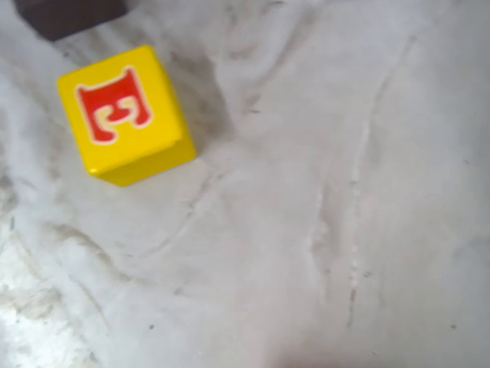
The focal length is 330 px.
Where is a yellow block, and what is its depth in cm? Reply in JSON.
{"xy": [120, 102], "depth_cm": 9.5}
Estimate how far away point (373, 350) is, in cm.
11.6
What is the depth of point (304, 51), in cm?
11.9
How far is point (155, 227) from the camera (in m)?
0.113
